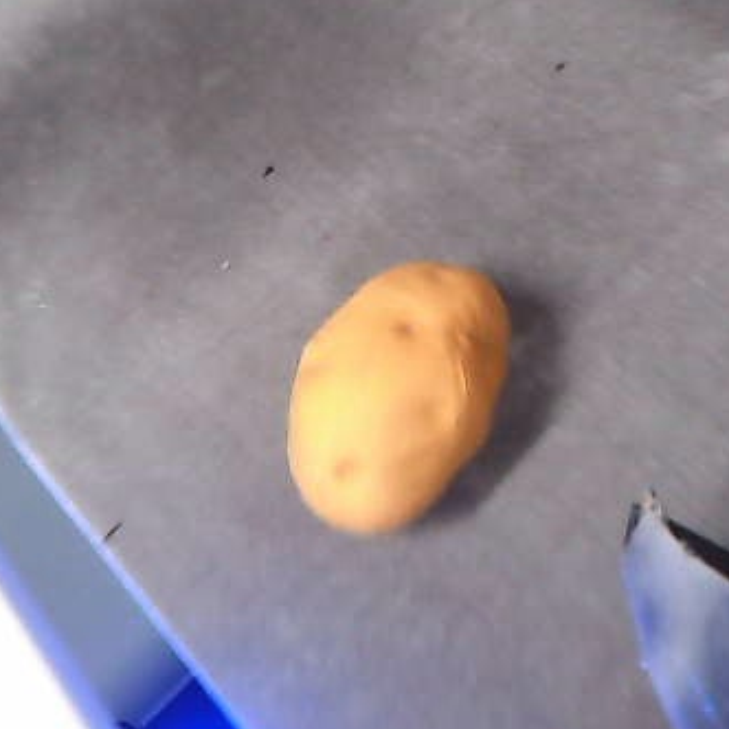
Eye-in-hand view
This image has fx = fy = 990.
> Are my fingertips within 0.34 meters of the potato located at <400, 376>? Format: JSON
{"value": true}
